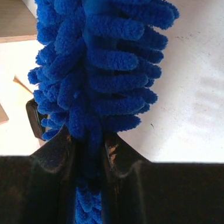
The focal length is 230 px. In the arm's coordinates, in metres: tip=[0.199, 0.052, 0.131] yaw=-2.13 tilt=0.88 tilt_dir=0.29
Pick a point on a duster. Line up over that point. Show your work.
Duster: at (105, 40)
Going straight down, the gripper lands at: (174, 82)
Gap right in the image: about 0.031 m (measured in the arm's xy plane; from this camera angle, the point appears left of the landing spot)
Gap up in the image: about 0.056 m
Image right, in the arm's axes = (cos(yaw), sin(yaw)) = (cos(-2.13), sin(-2.13)) = (-0.531, -0.848)
Image up, in the arm's axes = (-sin(yaw), cos(yaw)) = (0.848, -0.531)
Move = gap right * image right + gap up * image up = 0.031 * (-0.531, -0.848) + 0.056 * (0.848, -0.531) = (0.031, -0.056) m
New position = tip + move = (0.199, 0.052) + (0.031, -0.056) = (0.230, -0.004) m
Distance to move = sqrt(0.031^2 + (-0.056)^2) = 0.064 m
Already lined up (within 0.02 m)? 0.064 >= 0.02, so no
